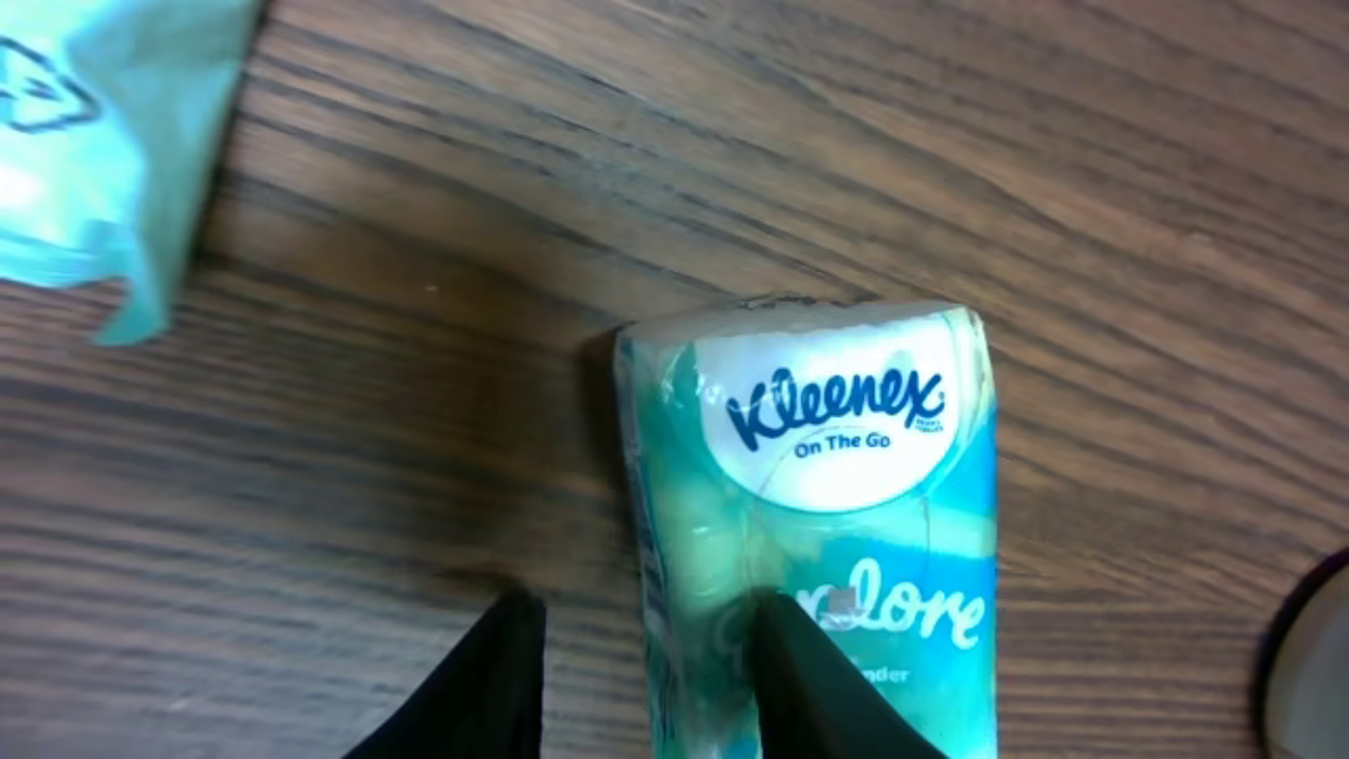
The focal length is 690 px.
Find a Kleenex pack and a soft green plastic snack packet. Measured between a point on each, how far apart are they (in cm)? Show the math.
Kleenex pack: pixel (808, 410), depth: about 8.6 cm
Soft green plastic snack packet: pixel (119, 66), depth: about 7.1 cm
Difference in the image plane: about 8.3 cm
Depth difference = 8.6 - 7.1 = 1.5 cm
Straight-line distance = sqrt(difference in the image plane^2 + depth difference^2) = sqrt(8.3^2 + 1.5^2) = 8.4 cm
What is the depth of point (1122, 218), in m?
0.127
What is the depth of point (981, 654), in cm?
9.7
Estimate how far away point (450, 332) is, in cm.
10.1
